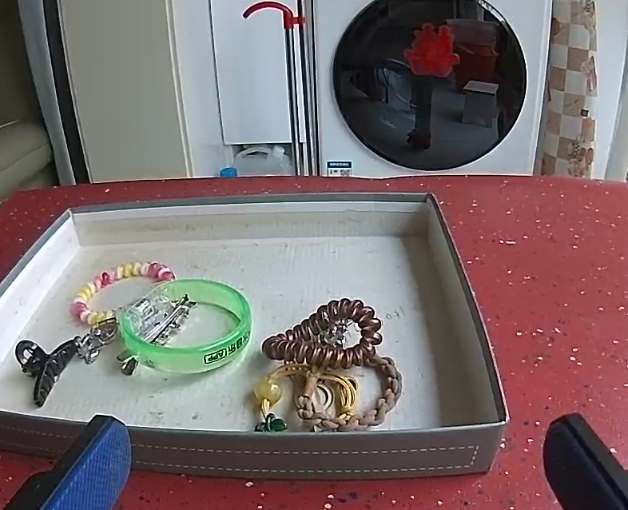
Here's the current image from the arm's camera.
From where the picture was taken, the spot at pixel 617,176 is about 44.0 inches away.
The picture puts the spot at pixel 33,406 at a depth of 9.3 inches.
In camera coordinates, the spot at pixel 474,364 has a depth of 9.0 inches.
